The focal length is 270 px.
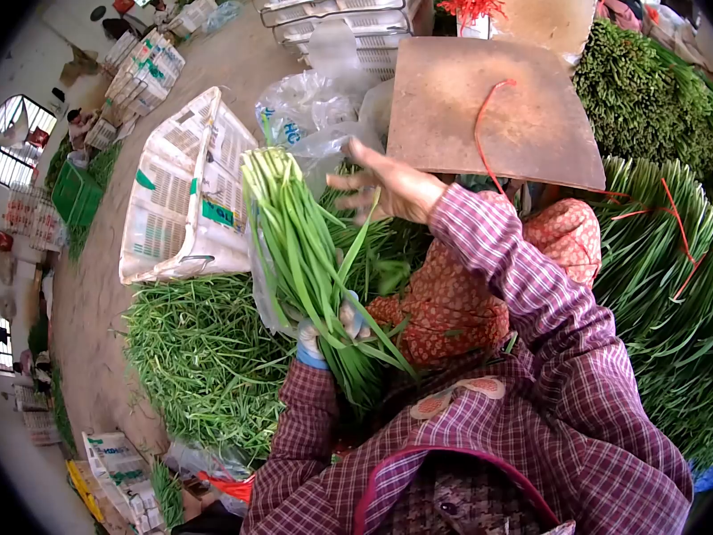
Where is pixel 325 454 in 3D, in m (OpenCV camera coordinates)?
(-0.050, 0.292, 0.352)

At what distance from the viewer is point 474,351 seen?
37.0cm

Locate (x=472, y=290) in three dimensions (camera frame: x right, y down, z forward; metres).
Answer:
(0.166, 0.033, 0.368)

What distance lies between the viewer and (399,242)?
0.69 metres

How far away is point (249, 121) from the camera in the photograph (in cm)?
111.7

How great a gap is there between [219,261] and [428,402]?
71.3 centimetres

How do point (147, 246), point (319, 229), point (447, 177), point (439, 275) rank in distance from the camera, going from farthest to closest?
point (147, 246), point (447, 177), point (439, 275), point (319, 229)

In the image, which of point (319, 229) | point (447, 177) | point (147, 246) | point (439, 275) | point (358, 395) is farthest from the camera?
point (147, 246)

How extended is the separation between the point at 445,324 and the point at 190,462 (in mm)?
937

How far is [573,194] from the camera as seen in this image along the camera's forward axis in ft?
1.81

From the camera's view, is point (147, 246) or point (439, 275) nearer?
point (439, 275)

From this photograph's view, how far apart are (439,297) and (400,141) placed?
0.28m

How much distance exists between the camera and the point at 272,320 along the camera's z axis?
0.71m

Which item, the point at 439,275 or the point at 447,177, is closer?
the point at 439,275

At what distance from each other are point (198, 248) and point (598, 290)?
3.190 feet

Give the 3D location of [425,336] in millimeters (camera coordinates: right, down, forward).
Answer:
(102, 102, 387)

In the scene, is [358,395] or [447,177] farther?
[447,177]

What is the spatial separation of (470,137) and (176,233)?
1.14m

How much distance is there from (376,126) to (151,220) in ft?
3.12

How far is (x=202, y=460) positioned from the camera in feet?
2.10

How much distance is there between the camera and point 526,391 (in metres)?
0.25

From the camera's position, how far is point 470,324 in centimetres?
36.5

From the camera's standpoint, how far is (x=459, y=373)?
1.208 feet
